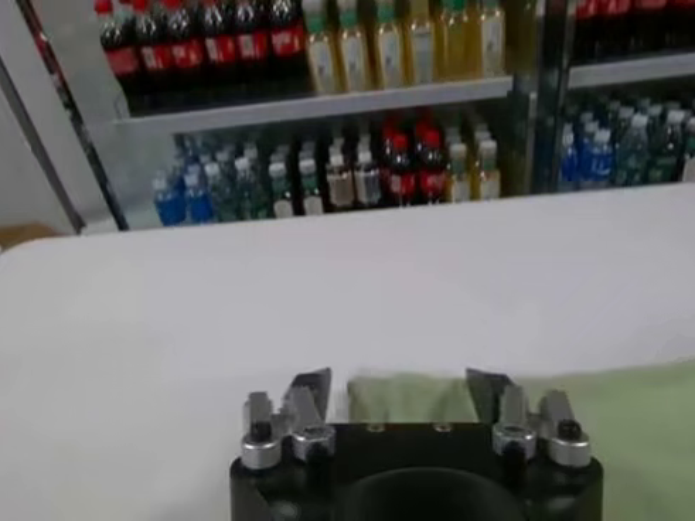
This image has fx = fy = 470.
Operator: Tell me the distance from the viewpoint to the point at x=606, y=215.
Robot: 0.343 meters
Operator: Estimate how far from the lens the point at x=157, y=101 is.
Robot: 1.080 meters
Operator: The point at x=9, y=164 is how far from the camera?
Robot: 1.865 meters
